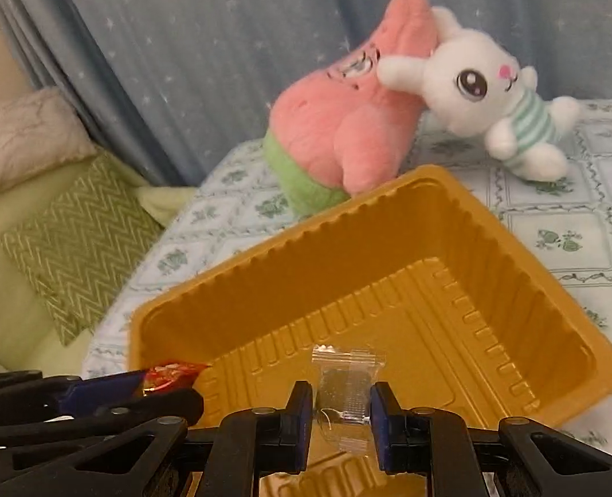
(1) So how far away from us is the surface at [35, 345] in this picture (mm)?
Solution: 1062
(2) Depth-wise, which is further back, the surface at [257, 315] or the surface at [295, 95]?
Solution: surface at [295, 95]
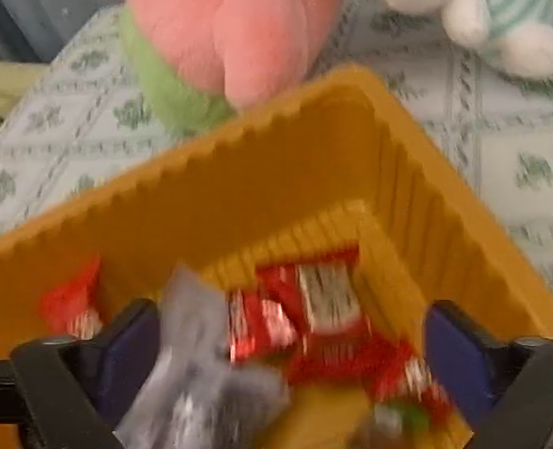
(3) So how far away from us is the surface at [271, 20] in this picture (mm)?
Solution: 318
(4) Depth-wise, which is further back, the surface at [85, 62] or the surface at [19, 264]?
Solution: surface at [85, 62]
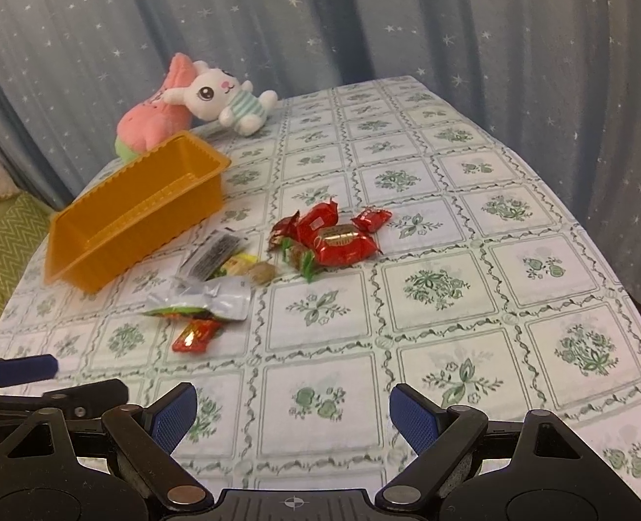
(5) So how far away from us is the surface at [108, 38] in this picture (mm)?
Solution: 786
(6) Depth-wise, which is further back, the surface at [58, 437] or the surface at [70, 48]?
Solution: surface at [70, 48]
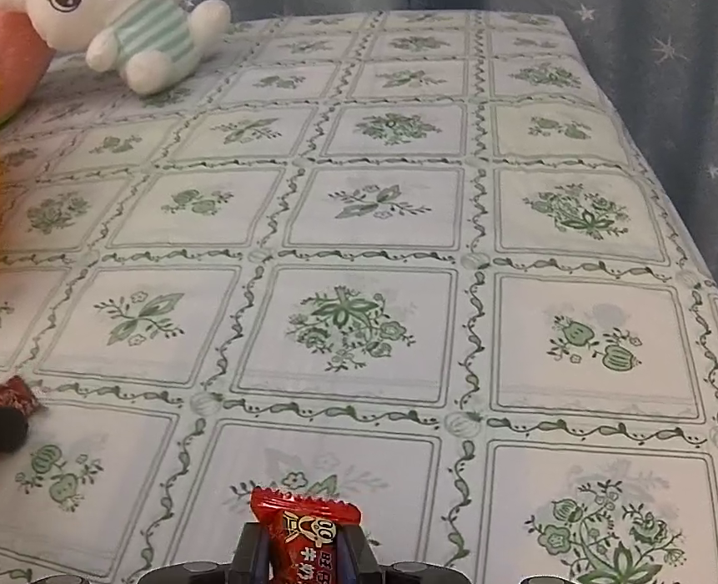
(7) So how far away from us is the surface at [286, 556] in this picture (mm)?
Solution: 128
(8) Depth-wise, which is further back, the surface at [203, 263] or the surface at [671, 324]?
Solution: surface at [203, 263]
